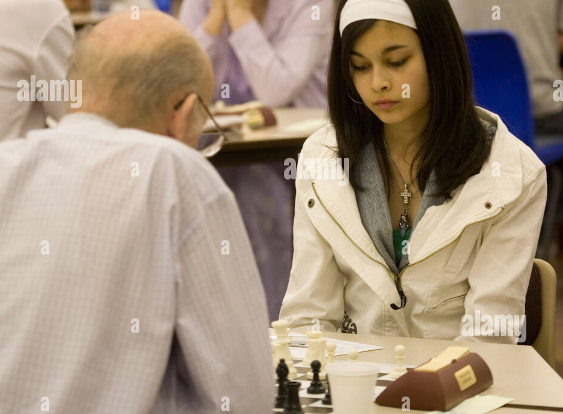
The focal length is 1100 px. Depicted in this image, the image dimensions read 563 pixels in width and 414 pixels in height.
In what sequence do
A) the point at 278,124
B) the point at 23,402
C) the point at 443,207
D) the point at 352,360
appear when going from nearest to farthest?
1. the point at 23,402
2. the point at 352,360
3. the point at 443,207
4. the point at 278,124

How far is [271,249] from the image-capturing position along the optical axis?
4622mm

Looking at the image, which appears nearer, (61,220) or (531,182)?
(61,220)

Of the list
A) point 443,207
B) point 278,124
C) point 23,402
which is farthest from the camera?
point 278,124

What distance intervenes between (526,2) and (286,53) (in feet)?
4.18

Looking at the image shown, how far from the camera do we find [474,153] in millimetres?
2416

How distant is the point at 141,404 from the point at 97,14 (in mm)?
4798

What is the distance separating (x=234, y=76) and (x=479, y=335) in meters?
2.49

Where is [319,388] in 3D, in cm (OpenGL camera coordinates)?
(7, -32, -193)

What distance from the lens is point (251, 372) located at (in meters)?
1.56

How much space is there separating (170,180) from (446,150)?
3.52 feet

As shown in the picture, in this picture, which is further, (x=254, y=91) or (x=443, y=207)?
(x=254, y=91)

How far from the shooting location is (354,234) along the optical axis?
2.41 metres

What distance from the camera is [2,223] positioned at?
5.11ft

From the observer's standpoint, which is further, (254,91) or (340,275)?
(254,91)

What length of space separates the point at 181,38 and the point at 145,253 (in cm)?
34

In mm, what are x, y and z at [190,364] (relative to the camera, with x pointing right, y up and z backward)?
(-126, -218, -1521)

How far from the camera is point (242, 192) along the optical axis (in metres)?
4.53

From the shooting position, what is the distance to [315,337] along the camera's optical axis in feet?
6.85

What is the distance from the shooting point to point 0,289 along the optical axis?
1542mm

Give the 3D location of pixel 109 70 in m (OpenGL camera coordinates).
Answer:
(-0.25, 0.20, -1.61)

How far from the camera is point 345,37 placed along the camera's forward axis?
2474 millimetres

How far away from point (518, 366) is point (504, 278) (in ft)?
1.10
